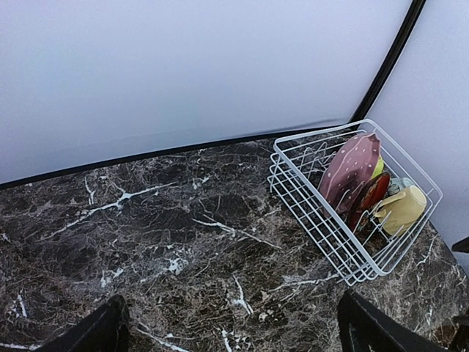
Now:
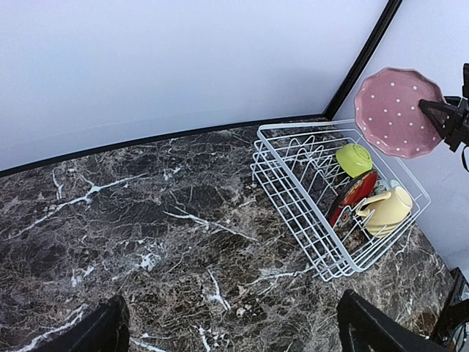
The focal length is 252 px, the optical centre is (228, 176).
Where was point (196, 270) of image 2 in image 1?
[222, 276]
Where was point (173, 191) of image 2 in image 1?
[201, 199]
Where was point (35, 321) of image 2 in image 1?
[63, 318]
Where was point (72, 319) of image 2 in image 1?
hidden
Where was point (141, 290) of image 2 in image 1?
[168, 292]
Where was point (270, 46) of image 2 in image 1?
[295, 59]
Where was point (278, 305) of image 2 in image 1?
[300, 311]
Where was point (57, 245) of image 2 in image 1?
[88, 247]
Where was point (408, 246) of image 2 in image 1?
[430, 257]
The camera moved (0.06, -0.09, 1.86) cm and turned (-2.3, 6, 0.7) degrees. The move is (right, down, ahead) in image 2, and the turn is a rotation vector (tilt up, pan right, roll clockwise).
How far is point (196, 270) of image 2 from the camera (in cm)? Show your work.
In image 1: (222, 276)
Lens distortion: too large to triangulate
Depth ≈ 36.6 cm
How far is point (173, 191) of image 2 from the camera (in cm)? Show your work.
In image 1: (201, 199)
Lens distortion: small
Corrected for the turn = (201, 199) rotated by (2.3, -6, -0.7) degrees = (174, 190)
Parallax in x = 174 − 173 = 1 px, too small to triangulate
Depth ≈ 44.9 cm
